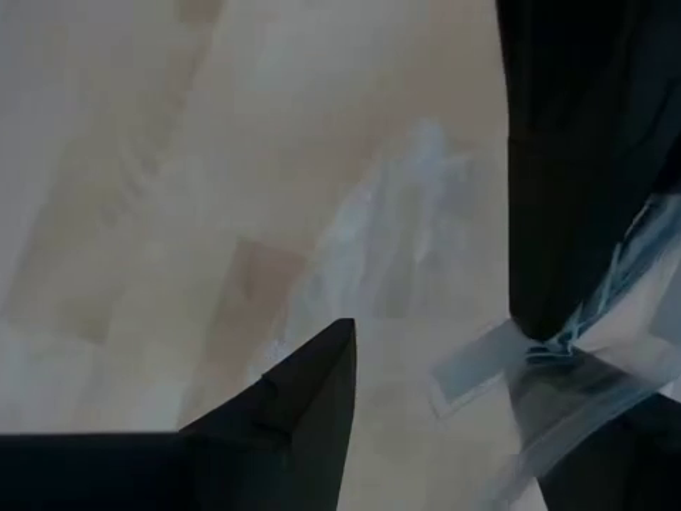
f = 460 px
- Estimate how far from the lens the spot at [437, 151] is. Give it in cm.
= 25.0
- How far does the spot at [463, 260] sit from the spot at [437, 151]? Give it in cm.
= 6.2
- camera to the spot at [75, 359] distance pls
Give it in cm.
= 22.3
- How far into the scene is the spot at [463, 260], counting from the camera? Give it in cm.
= 25.3
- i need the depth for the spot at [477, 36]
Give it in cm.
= 25.3
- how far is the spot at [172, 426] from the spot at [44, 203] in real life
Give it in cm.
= 11.8
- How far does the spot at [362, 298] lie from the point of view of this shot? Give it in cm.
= 24.4
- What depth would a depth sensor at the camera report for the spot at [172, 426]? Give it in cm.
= 23.0
